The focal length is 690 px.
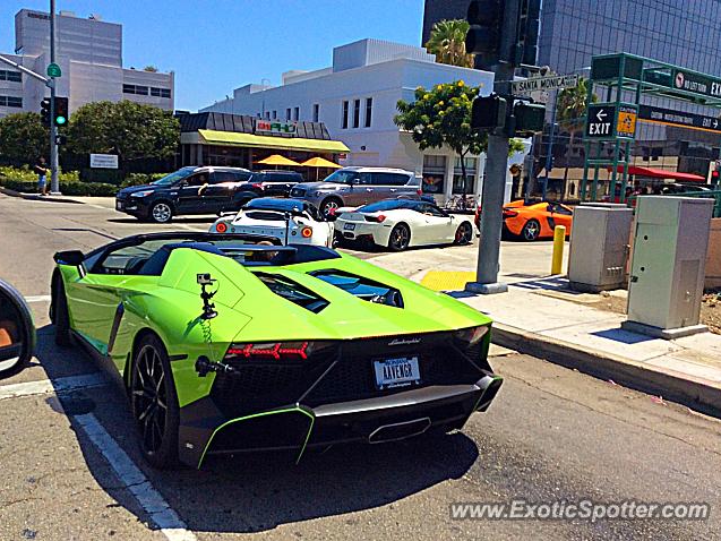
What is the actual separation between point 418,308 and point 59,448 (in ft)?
7.92

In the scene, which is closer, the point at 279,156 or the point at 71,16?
the point at 279,156

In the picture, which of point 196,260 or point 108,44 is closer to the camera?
point 196,260

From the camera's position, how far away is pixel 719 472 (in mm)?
4525

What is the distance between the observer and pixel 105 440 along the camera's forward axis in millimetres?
4404

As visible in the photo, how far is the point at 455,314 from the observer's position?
4.41 meters

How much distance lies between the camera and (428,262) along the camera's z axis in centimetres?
1458

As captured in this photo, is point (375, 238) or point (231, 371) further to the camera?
point (375, 238)

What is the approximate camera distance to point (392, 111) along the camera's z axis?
3853 cm

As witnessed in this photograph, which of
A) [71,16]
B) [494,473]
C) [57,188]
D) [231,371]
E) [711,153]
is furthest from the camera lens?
[71,16]

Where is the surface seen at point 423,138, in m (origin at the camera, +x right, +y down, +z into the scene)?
(3.27, -6.80, 35.34)

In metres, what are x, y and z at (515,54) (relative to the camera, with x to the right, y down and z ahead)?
(2.15, -2.99, 9.49)

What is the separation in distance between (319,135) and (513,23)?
3428 centimetres

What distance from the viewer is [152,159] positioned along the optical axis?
4142cm

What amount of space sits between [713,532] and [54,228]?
17950mm

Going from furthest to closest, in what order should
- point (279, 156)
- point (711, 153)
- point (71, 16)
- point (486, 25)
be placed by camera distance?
point (71, 16) > point (711, 153) > point (279, 156) > point (486, 25)

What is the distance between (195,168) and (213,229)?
1049cm

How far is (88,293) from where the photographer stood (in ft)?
18.2

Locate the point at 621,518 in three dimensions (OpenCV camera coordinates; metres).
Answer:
(1.44, 1.37, 3.77)

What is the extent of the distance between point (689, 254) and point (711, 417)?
2515 mm

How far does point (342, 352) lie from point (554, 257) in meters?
10.00

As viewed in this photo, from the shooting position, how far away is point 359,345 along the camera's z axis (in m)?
3.71

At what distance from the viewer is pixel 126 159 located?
131 ft
